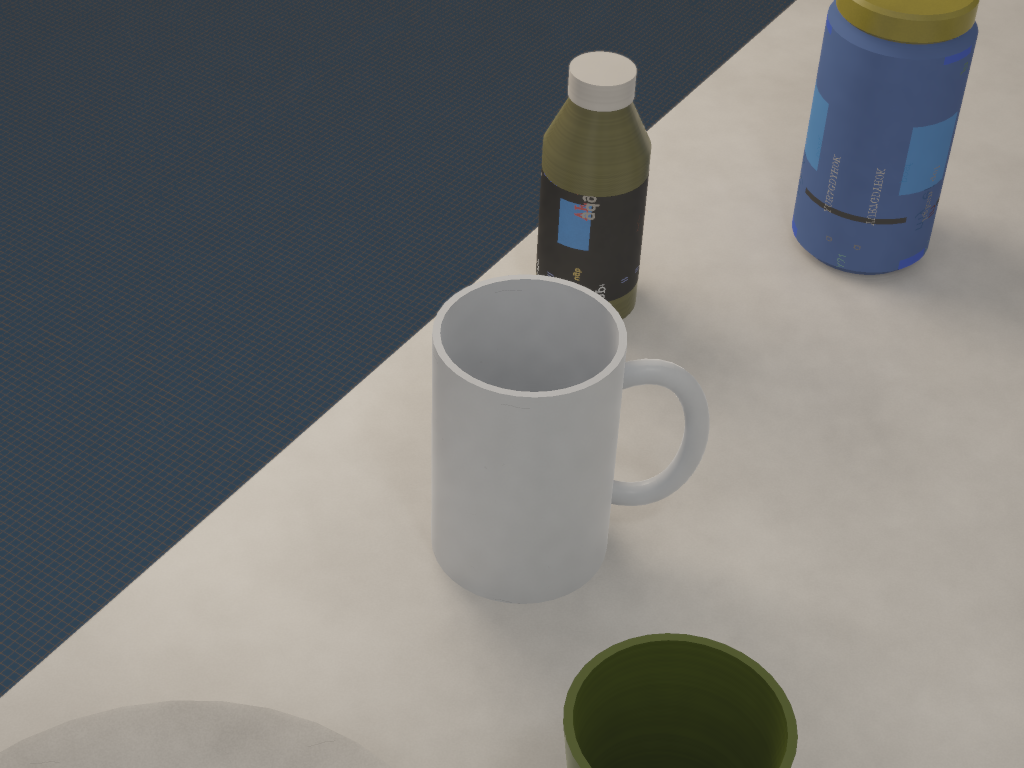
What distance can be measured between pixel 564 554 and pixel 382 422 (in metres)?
0.132

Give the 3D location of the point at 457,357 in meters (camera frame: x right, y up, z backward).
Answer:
(-0.022, 0.011, -0.687)

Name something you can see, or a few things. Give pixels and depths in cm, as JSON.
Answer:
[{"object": "mug", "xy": [537, 448], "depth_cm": 64.3}]

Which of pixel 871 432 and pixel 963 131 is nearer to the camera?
pixel 871 432

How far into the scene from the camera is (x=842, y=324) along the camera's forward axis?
0.843m

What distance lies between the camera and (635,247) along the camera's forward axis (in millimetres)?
817

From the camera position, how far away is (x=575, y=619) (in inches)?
27.26

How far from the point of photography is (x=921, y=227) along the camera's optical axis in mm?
858

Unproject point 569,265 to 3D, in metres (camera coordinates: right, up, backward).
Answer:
(0.027, 0.056, -0.813)

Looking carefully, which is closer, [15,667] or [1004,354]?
[1004,354]

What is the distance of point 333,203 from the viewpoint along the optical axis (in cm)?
246.5

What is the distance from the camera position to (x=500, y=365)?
0.706 metres

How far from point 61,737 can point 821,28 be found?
26.19 inches

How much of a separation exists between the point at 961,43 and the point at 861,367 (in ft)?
0.512

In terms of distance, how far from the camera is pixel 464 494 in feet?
2.196

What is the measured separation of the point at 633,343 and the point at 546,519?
180 mm

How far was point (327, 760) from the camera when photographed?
61.8cm

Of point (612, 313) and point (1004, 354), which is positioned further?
point (1004, 354)
